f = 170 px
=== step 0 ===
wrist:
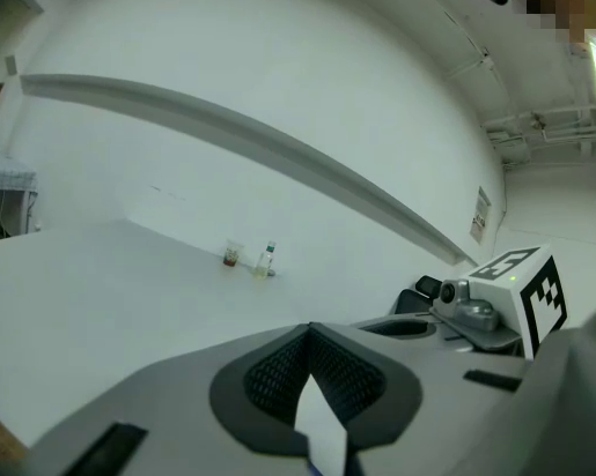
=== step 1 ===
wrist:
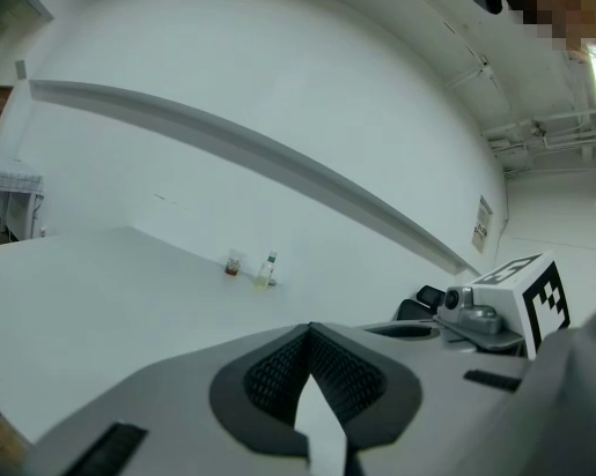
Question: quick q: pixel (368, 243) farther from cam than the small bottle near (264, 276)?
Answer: Yes.

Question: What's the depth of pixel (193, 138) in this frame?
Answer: Roughly 869 mm.

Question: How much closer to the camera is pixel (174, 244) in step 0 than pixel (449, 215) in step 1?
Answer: 357 mm.

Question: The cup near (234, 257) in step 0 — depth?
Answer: Roughly 880 mm.

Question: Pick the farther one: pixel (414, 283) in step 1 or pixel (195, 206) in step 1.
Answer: Pixel (414, 283) in step 1.

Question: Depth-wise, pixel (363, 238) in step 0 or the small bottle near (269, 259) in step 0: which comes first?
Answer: The small bottle near (269, 259) in step 0.

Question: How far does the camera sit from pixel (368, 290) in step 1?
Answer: Roughly 1226 mm.

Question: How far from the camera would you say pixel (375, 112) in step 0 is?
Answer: Roughly 902 mm.

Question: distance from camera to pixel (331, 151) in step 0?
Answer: Roughly 879 mm.

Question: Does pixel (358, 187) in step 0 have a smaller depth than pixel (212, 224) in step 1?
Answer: No.

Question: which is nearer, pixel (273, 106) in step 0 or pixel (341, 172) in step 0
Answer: Pixel (273, 106) in step 0.

